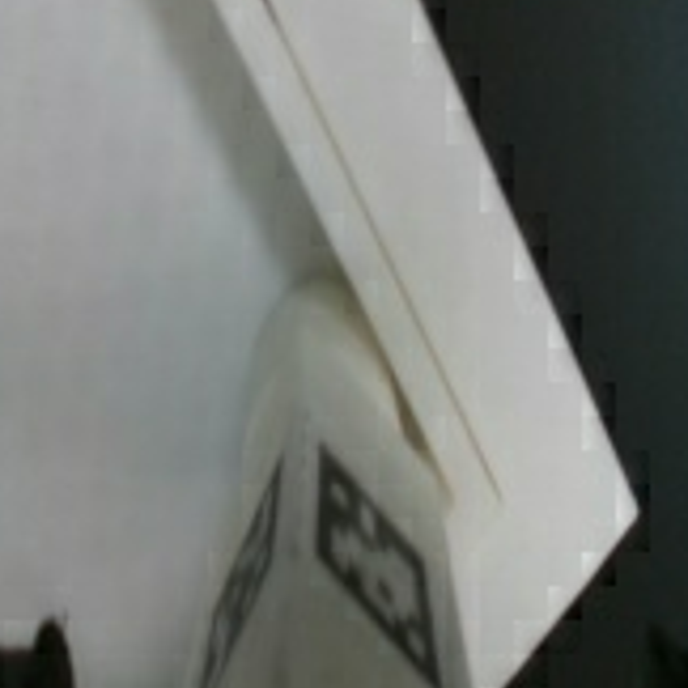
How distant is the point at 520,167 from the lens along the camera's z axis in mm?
156

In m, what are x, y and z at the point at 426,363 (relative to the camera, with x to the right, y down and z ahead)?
(0.016, 0.002, 0.134)

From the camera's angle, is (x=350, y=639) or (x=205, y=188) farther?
(x=205, y=188)

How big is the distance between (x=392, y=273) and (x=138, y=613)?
0.287 ft

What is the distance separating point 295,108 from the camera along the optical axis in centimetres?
12.3

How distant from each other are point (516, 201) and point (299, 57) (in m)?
0.061

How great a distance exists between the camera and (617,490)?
142mm

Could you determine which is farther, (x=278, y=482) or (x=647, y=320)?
(x=647, y=320)

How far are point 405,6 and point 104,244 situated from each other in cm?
7.6

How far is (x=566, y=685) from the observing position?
0.598 ft

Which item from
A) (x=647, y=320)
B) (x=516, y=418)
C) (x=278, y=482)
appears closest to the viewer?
(x=278, y=482)

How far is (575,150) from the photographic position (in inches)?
6.15

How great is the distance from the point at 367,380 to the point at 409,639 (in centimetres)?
4.6

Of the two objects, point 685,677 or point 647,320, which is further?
point 647,320

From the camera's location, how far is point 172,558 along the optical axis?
168 millimetres

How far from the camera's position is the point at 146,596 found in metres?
0.169

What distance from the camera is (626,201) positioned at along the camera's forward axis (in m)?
0.159

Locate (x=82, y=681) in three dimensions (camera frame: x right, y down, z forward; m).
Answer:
(-0.068, 0.049, 0.173)

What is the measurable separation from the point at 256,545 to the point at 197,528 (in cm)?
8.0

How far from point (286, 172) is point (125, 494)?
0.061 m

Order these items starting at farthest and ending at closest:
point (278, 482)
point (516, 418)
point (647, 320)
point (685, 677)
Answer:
point (647, 320) → point (516, 418) → point (278, 482) → point (685, 677)

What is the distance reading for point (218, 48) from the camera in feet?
0.476

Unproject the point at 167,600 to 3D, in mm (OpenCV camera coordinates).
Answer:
(-45, 37, 170)
